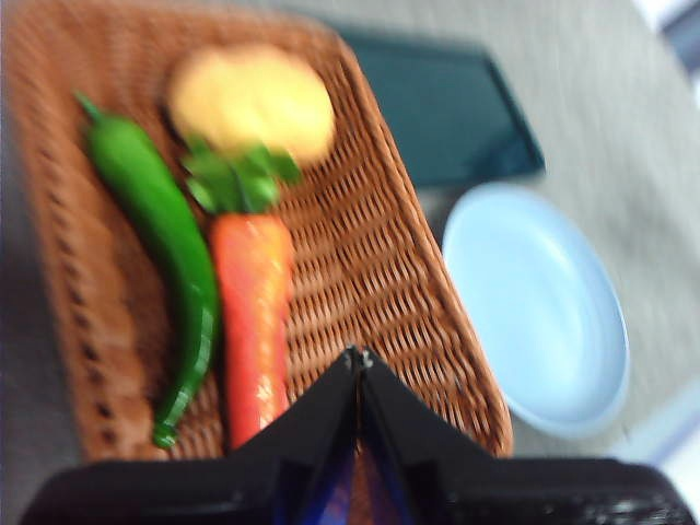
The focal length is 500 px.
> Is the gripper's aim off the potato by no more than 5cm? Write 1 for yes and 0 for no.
0
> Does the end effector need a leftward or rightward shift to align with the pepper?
Left
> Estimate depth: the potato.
26.3cm
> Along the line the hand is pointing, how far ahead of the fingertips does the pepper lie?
11.3cm
